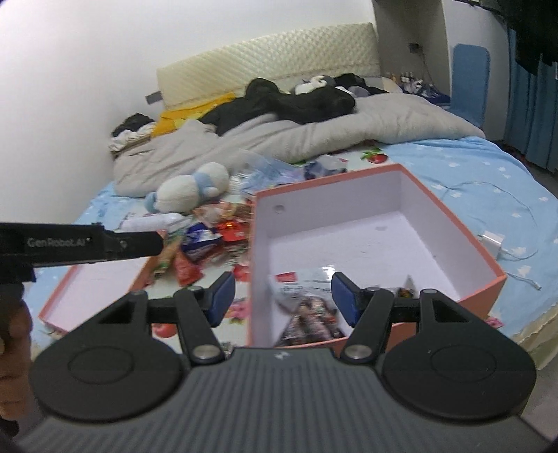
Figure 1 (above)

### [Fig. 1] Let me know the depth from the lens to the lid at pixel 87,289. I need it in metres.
0.525 m

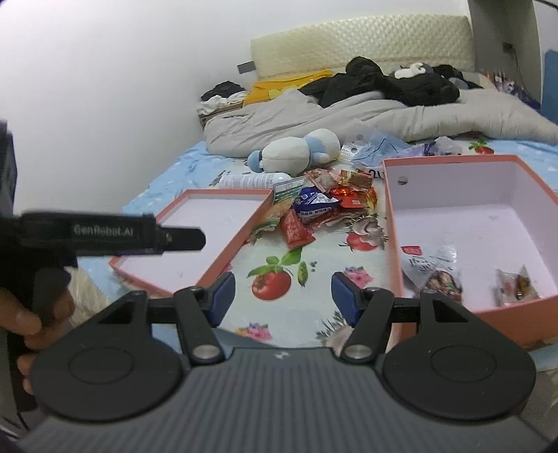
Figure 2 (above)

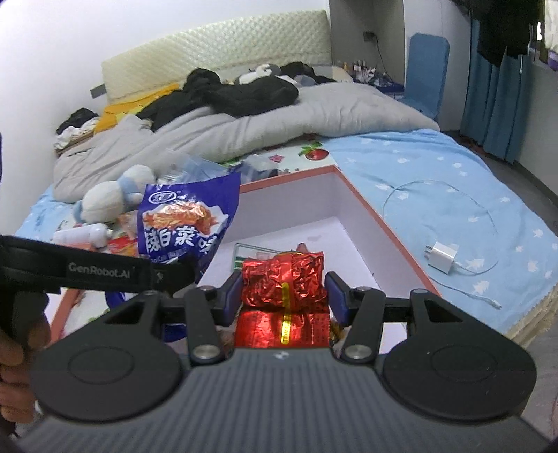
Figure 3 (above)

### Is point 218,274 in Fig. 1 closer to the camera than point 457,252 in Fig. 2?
no

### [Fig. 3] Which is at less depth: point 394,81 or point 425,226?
point 425,226

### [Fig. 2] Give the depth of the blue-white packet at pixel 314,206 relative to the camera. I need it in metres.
0.513 m

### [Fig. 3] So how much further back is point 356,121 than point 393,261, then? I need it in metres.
0.464 m

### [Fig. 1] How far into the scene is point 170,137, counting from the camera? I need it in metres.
1.217 m

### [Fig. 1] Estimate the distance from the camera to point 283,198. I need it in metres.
0.518 m

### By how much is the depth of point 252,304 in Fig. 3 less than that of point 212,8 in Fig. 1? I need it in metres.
1.401 m

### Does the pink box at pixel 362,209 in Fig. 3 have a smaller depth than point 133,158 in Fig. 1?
yes

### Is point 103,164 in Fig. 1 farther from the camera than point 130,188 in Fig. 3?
yes

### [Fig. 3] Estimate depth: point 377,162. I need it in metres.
0.655 m

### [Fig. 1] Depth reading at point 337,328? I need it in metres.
0.322 m

